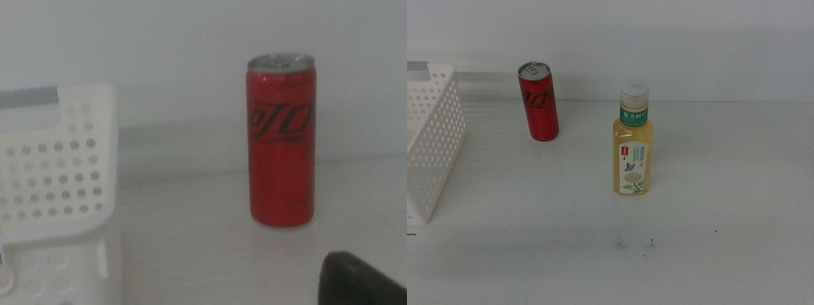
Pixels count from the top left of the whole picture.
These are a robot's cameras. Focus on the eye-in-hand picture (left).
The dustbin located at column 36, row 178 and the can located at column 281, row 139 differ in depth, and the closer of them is the can.
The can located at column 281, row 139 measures 0.053 m across.
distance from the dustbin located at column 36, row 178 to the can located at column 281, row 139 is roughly 0.226 m
